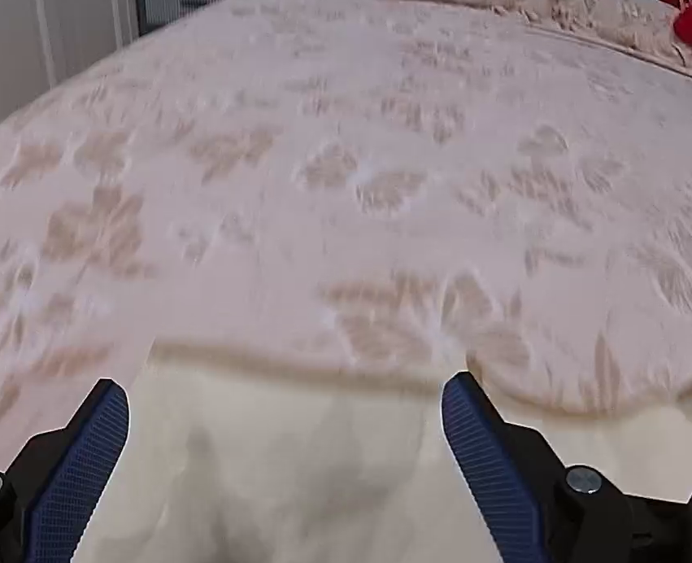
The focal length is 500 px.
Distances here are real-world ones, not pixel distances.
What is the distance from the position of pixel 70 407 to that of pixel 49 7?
1370mm

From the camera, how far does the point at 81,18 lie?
1243 mm

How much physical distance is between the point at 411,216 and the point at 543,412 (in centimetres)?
20.0

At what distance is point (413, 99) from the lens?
0.608m

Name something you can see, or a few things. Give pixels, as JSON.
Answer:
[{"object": "large cream garment", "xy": [283, 531]}]

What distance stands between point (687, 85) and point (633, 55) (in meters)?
0.171

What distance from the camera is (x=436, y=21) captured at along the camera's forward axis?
3.212 feet

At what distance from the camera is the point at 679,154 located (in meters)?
0.600

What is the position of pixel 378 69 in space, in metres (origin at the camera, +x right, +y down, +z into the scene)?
(0.053, -0.307, 0.687)

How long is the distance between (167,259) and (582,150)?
491 millimetres

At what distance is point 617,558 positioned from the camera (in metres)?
0.057

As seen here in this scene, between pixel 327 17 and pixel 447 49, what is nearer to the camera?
pixel 447 49

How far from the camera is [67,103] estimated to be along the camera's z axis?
51.3 cm

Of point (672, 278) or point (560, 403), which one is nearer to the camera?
point (560, 403)

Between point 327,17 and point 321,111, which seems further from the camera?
point 327,17

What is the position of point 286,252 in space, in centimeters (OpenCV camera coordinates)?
(-4.3, -2.1, 36.3)

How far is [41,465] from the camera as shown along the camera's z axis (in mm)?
72

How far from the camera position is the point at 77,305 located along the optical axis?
29.8 centimetres
